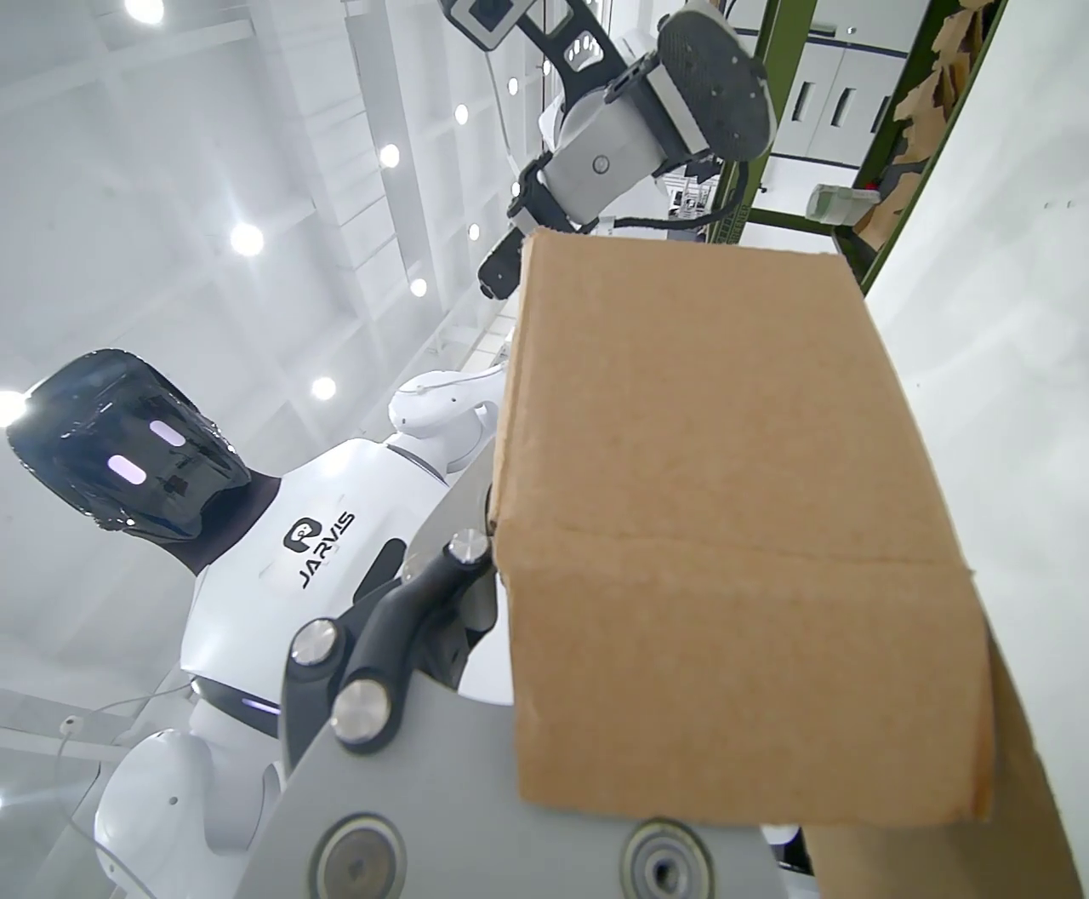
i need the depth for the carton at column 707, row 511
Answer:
6.0 centimeters.
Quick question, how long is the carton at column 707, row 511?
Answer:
10.7 centimeters.
